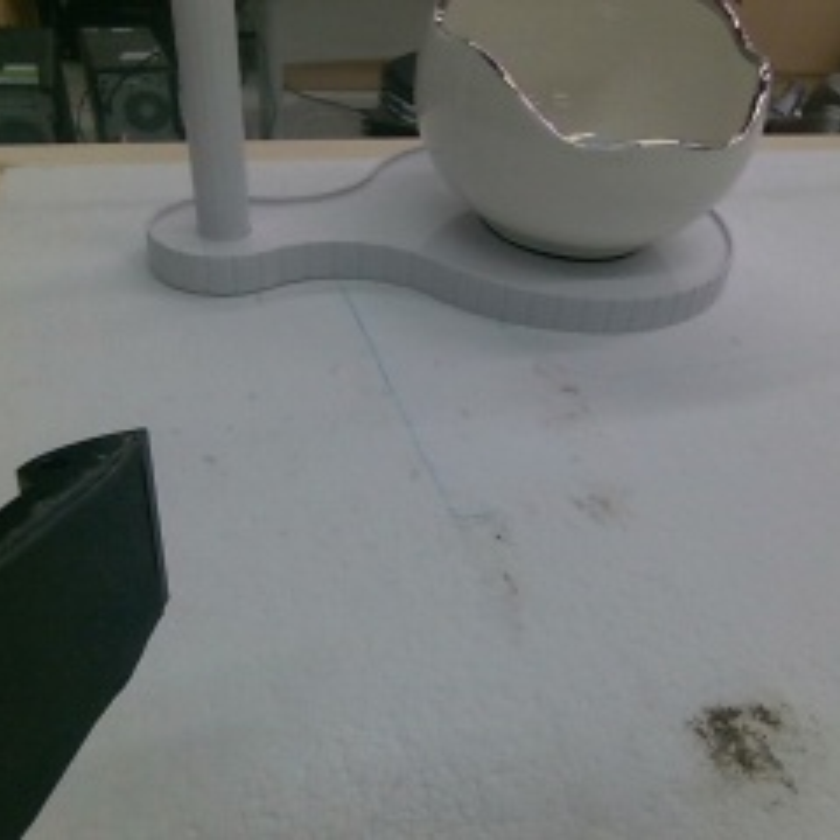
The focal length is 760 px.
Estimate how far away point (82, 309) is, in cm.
26.5
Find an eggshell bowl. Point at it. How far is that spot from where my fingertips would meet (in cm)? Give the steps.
Where the fingertips would meet: at (518, 461), depth ≈ 11.2 cm
Eggshell bowl: at (589, 96), depth ≈ 34.6 cm
Forward = object depth - fingertip depth = 34.6 - 11.2 = 23.4 cm
Right of the fingertips ≈ 5.5 cm
Down from the fingertips ≈ -15.3 cm
Distance = sqrt(forward^2 + right^2 + down^2) = sqrt(23.4^2 + 5.5^2 + (-15.3)^2) = 28.5 cm
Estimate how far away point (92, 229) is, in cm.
31.3
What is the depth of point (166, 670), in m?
0.163
